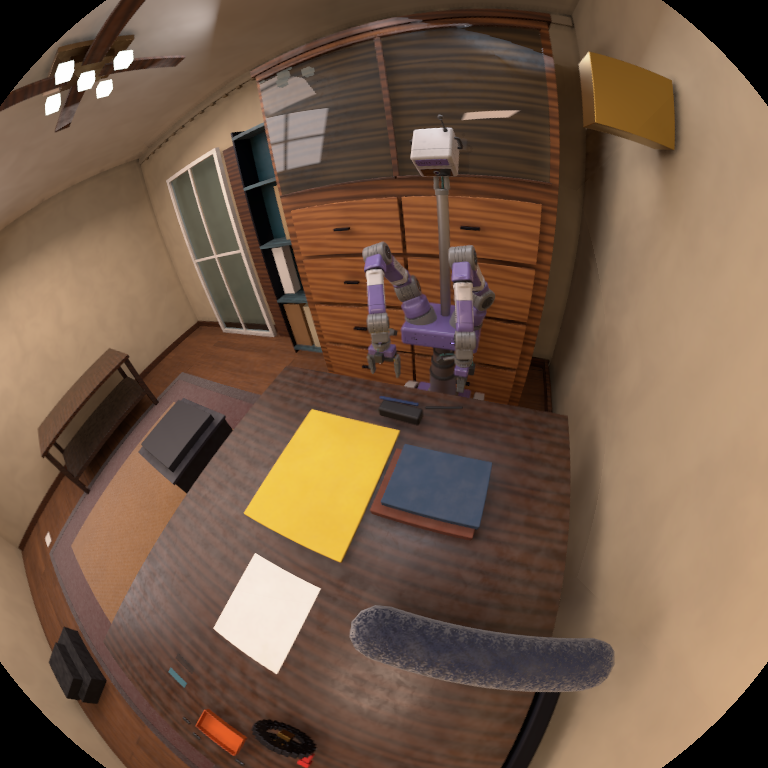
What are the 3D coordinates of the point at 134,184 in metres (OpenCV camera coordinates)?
(-3.460, -2.767, 2.157)

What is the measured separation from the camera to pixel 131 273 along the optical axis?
2652 mm

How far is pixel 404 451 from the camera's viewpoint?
0.982 m

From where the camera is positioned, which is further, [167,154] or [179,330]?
[179,330]

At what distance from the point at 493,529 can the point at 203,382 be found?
3.160m

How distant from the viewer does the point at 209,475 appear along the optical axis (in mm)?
1044

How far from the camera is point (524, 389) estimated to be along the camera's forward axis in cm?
220.2

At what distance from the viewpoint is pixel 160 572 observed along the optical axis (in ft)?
2.300

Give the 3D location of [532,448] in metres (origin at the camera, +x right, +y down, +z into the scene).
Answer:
(0.570, 0.247, 0.976)

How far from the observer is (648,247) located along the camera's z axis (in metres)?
0.643

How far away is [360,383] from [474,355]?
819mm

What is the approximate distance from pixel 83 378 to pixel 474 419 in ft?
13.384

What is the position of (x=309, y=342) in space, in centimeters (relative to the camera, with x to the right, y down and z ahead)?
(-76.3, -42.5, 284.1)

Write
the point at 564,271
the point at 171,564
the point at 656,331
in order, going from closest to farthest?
the point at 656,331 → the point at 171,564 → the point at 564,271

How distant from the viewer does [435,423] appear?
1.132 meters

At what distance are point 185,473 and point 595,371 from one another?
222.4 cm

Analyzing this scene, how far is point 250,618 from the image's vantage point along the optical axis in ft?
2.029

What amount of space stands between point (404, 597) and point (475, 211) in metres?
1.584

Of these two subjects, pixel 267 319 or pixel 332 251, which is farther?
pixel 267 319

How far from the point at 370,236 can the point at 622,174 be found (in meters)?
1.382

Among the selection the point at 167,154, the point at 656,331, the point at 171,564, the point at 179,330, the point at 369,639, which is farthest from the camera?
the point at 179,330

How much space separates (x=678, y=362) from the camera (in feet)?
1.662
